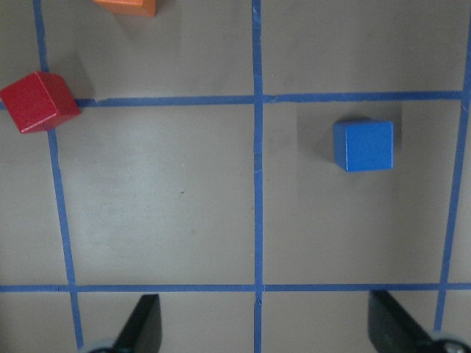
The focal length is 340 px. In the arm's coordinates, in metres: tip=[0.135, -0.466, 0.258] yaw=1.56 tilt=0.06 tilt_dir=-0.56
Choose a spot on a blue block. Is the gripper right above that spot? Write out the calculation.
Blue block: pixel (363, 143)
Where the gripper would land: (254, 192)
Error right in the image ≈ 0.113 m
Error up in the image ≈ 0.062 m
Image right, in the arm's axes = (cos(yaw), sin(yaw)) = (cos(1.56), sin(1.56)) = (0.011, 1.000)
Image up, in the arm's axes = (-sin(yaw), cos(yaw)) = (-1.000, 0.011)
Move = error right × image right + error up × image up = 0.113 × (0.011, 1.000) + 0.062 × (-1.000, 0.011) = (-0.061, 0.114) m
Target = tip + move = (0.135, -0.466) + (-0.061, 0.114) = (0.074, -0.352) m
Length of the move = √((-0.061)² + 0.114²) = 0.129 m
Lined up (within 0.02 m)? 0.129 ≥ 0.02, so no
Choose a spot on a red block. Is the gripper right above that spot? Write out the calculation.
Red block: pixel (40, 103)
Where the gripper would land: (254, 192)
Error right in the image ≈ -0.222 m
Error up in the image ≈ 0.109 m
Image right, in the arm's axes = (cos(yaw), sin(yaw)) = (cos(1.56), sin(1.56)) = (0.011, 1.000)
Image up, in the arm's axes = (-sin(yaw), cos(yaw)) = (-1.000, 0.011)
Move = error right × image right + error up × image up = -0.222 × (0.011, 1.000) + 0.109 × (-1.000, 0.011) = (-0.111, -0.221) m
Target = tip + move = (0.135, -0.466) + (-0.111, -0.221) = (0.024, -0.687) m
Length of the move = √((-0.111)² + (-0.221)²) = 0.247 m
Lined up (within 0.02 m)? 0.247 ≥ 0.02, so no
